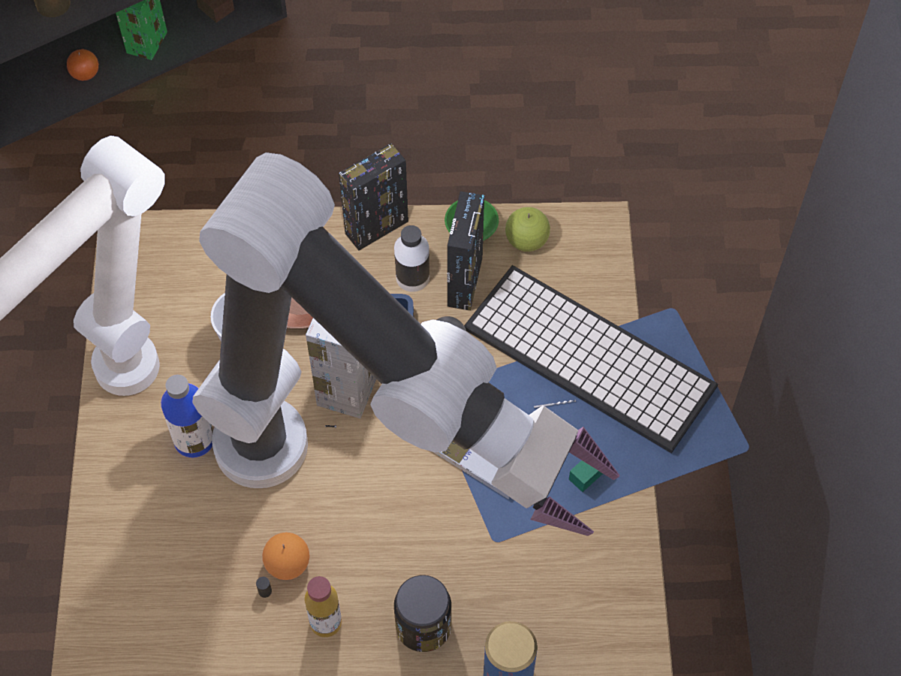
Query: Which of the two, the point at 634,40 or the keyboard at 592,358, is further from the camera?
Result: the point at 634,40
Query: How far away does the bottle at 323,607 sit from the point where this was shot?
Result: approximately 2.04 m
Query: What's the range from the camera to the point at 508,318?
Result: approximately 2.35 m
Query: Is the box at 374,196 nearer than 4 m to the camera or not? (Y/N)
Result: Y
Query: Determine the distance from the point at 634,40 to the point at 221,408.
Result: approximately 1.99 m
Query: From where the camera sits, does the point at 310,618 lie nearer than the point at 501,197? (Y/N)
Result: Y
Query: Does the point at 221,408 lie beyond 3 m of the camera? (Y/N)
Result: N
